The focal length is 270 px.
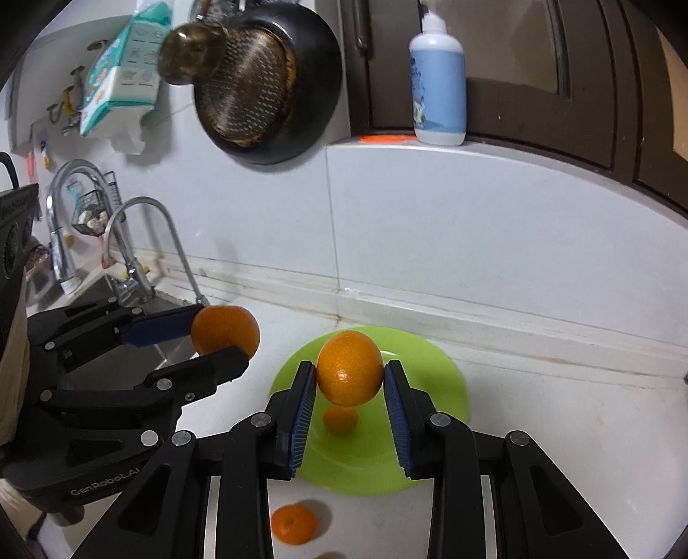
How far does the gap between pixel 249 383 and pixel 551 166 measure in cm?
43.3

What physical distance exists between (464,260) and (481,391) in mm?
157

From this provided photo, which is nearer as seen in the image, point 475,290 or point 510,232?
point 510,232

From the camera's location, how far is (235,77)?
226 mm

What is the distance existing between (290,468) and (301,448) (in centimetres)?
1.3

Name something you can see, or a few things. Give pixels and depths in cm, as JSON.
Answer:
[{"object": "small tangerine", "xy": [340, 420], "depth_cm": 23.7}, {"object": "white counter", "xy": [566, 411], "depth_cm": 21.8}, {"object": "flat lime-green plate", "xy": [438, 389], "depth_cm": 27.0}]

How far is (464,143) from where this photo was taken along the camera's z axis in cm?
25.7

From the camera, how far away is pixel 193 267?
20.17 inches

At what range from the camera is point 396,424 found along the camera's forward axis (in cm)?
8.3

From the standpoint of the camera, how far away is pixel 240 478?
0.160 ft

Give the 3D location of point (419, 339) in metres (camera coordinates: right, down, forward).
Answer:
(0.096, 0.075, 0.327)

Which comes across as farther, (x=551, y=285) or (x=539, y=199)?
(x=551, y=285)

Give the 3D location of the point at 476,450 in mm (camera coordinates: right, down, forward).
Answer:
(36, 46, 56)

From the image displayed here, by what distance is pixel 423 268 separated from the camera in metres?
0.323

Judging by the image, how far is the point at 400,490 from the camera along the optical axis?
179 millimetres

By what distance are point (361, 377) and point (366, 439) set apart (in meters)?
0.177

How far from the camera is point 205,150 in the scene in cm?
35.2
